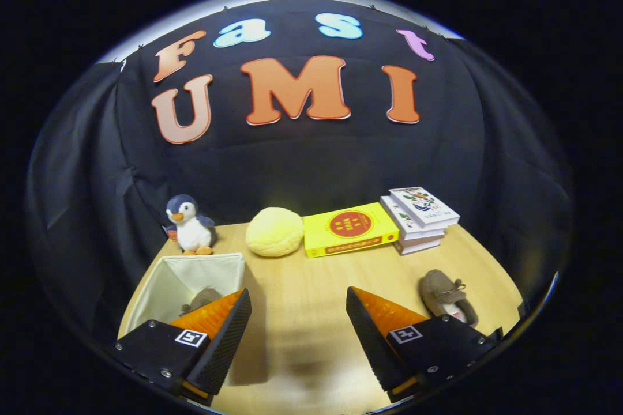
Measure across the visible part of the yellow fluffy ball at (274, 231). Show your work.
True size ≈ 15.4 cm
Edge pixels: (246, 231), (303, 231)
Size in pixels = 303 - 246 = 57 px
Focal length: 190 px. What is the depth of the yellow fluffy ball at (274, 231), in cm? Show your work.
Distance from the camera = focal length × true size / size in pixels = 190 × 15.4 / 57 = 51.3 cm
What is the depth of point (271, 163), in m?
0.69
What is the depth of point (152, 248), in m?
0.78
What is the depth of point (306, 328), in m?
0.32
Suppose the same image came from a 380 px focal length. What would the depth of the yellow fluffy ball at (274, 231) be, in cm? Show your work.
Distance from the camera = focal length × true size / size in pixels = 380 × 15.4 / 57 = 102.7 cm
